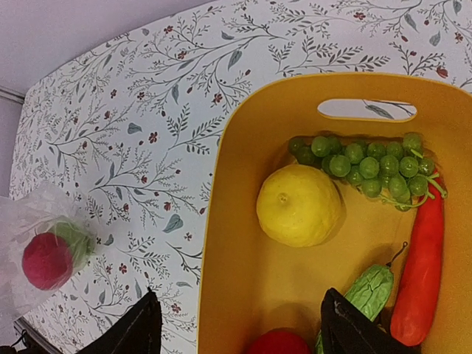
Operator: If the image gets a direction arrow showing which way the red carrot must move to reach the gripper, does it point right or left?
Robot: left
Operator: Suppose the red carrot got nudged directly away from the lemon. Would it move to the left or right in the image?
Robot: right
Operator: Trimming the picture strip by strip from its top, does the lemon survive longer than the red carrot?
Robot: no
